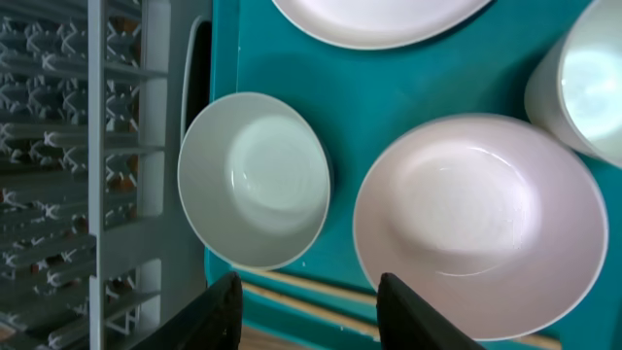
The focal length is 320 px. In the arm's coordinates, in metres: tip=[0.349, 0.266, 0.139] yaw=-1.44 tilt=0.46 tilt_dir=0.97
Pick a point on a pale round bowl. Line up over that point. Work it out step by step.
Pale round bowl: at (480, 214)
Going straight down, the gripper lands at: (368, 210)
Error right in the picture ≈ 0.066 m
Error up in the picture ≈ -0.003 m
Picture right, in the arm's axes = (cos(yaw), sin(yaw)) = (cos(-1.44), sin(-1.44)) = (0.130, -0.991)
Picture up, in the arm's axes = (-sin(yaw), cos(yaw)) = (0.991, 0.130)
Move = error right × picture right + error up × picture up = 0.066 × (0.130, -0.991) + (-0.003) × (0.991, 0.130) = (0.006, -0.066) m
Goal = tip + move = (0.349, 0.266) + (0.006, -0.066) = (0.355, 0.200) m
Distance to move = √(0.006² + (-0.066)²) = 0.066 m
Lined up before moving (within 0.02 m)? 0.066 ≥ 0.02, so no
